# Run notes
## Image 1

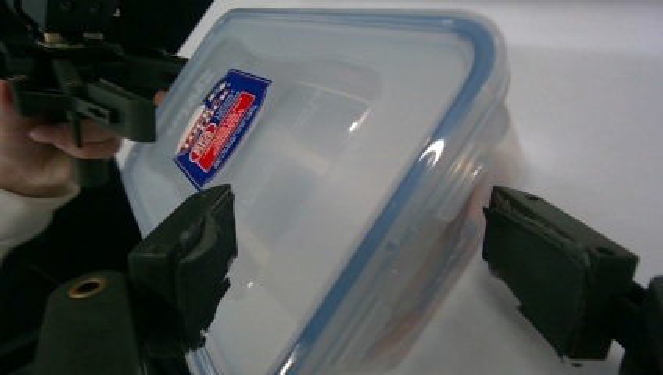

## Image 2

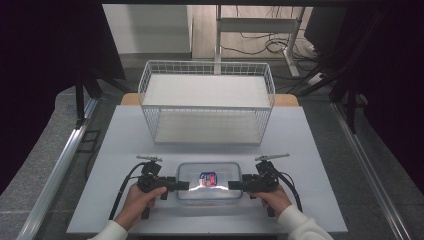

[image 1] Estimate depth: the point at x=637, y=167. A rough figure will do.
114 millimeters
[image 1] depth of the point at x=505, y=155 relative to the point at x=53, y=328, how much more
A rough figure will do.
89 millimeters
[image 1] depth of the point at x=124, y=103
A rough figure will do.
168 millimeters
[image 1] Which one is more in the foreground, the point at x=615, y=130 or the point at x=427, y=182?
the point at x=427, y=182
